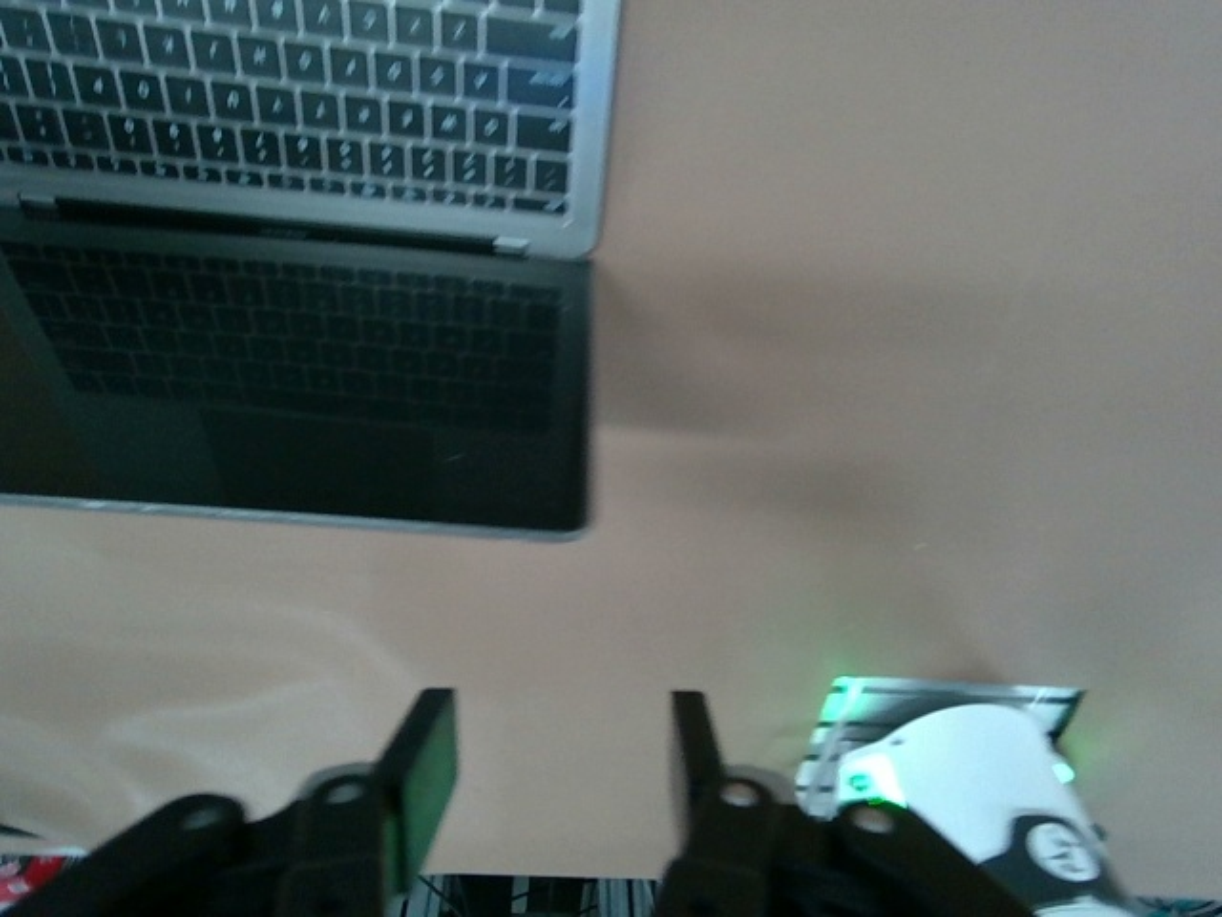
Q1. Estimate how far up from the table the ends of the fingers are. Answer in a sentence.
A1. The tool tip's height over the table is 266 millimetres.

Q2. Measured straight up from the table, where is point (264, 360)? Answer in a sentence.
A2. Point (264, 360) is 126 millimetres above the table.

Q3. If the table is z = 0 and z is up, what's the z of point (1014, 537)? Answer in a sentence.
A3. Point (1014, 537) is 0 millimetres above the table.

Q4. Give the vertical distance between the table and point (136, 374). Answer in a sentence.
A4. Relative to the table, the height of point (136, 374) is 143 millimetres.

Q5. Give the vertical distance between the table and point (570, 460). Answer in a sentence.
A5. Point (570, 460) is 175 millimetres above the table.

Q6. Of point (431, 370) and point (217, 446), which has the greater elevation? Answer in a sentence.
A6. Of point (431, 370) and point (217, 446), point (217, 446) is higher.

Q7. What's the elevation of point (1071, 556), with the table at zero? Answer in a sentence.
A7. Measured up from the table, point (1071, 556) is at 0 millimetres.

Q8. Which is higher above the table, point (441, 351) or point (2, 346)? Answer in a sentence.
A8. The one that's higher is point (2, 346).

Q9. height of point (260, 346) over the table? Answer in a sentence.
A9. Relative to the table, the height of point (260, 346) is 116 millimetres.

